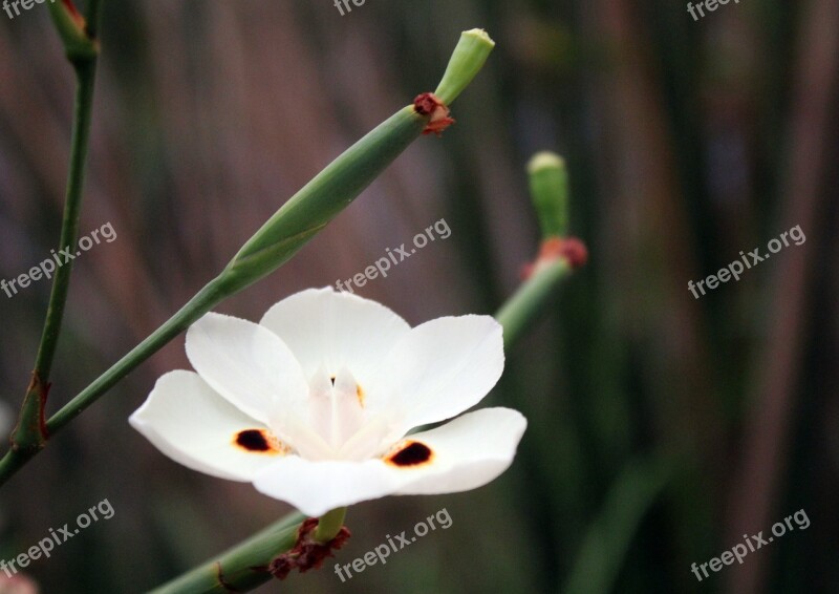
**Depth estimate for the green stem located at <530, 300>, please.**
Somewhere near 256 millimetres.

**Depth estimate for the green leaf sheath located at <323, 198>, please.**
Somewhere near 198 millimetres.

**Depth estimate for the white flower, please.**
Somewhere near 217 millimetres.

**Depth estimate for the slender green stem located at <69, 217>, please.**
Somewhere near 189 millimetres.

**Depth estimate for the spot at pixel <235, 358>, please.**
Somewhere near 215 millimetres.

**Depth estimate for the spot at pixel <284, 439>, please.**
Somewhere near 216 millimetres.

**Please report the distance between the lens and the spot at pixel <229, 427>.**
About 213 millimetres from the camera.

**Tell me the distance between the white flower located at <335, 402> and the green stem located at <530, 300>.**
53 millimetres

